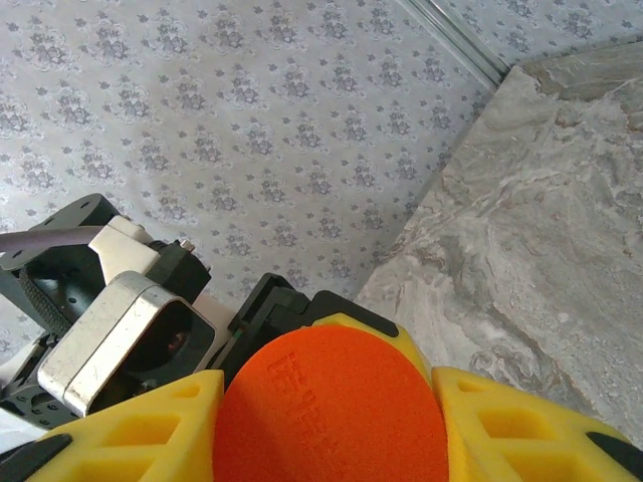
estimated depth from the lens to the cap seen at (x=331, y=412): 8.2 cm
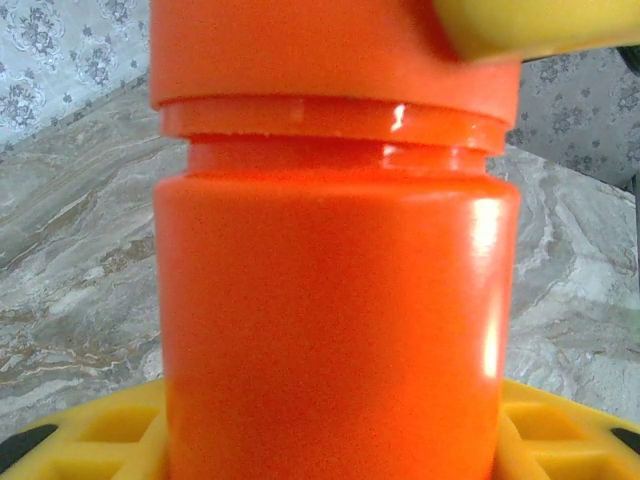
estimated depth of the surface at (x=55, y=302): 34.4 cm
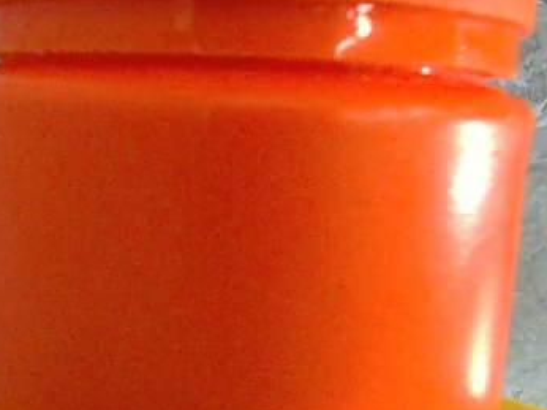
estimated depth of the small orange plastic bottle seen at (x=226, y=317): 4.7 cm
